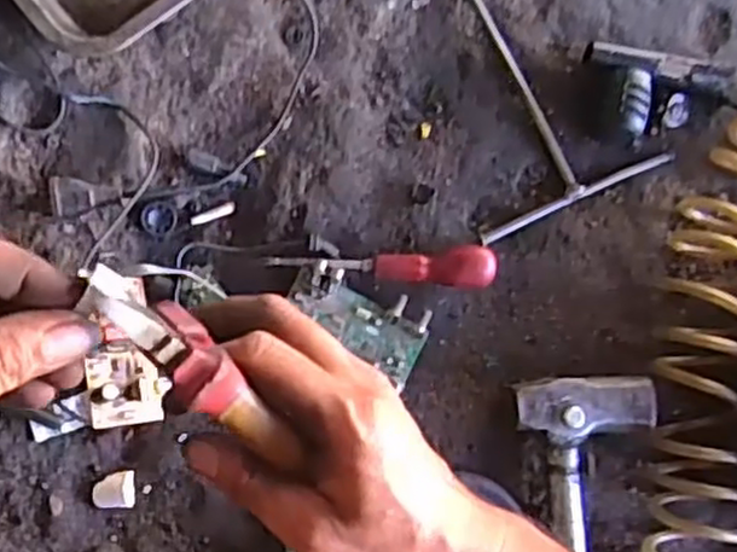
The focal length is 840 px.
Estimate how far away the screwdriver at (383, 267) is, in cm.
64.7
